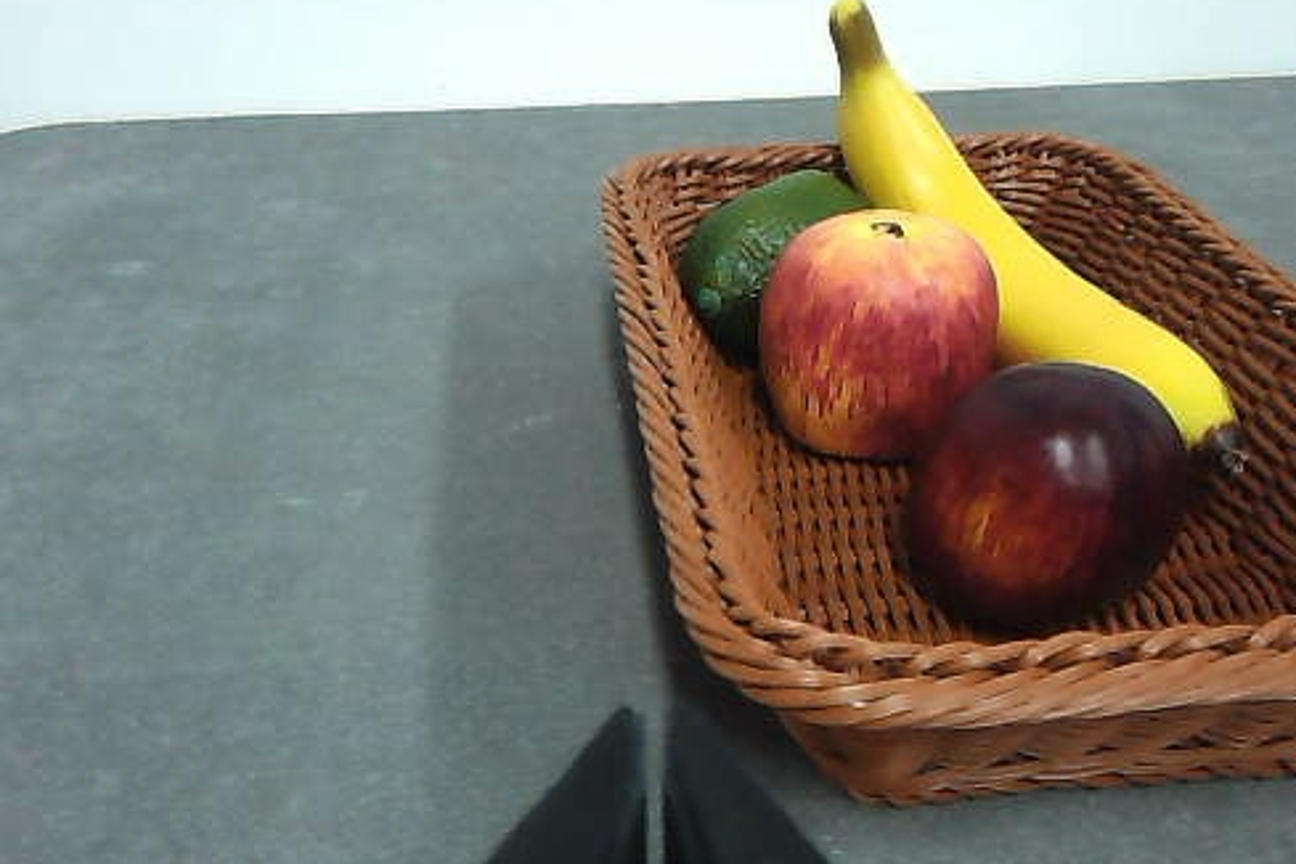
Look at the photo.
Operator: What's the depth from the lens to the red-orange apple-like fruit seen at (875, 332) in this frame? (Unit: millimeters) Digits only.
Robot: 329
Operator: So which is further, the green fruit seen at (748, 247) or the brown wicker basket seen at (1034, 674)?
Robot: green fruit
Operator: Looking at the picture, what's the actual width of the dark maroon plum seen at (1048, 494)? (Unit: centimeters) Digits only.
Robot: 5.7
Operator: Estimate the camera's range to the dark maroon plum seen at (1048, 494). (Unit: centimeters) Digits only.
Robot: 27.2
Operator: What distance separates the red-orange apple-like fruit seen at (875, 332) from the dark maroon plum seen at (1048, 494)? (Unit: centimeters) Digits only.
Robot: 7.7
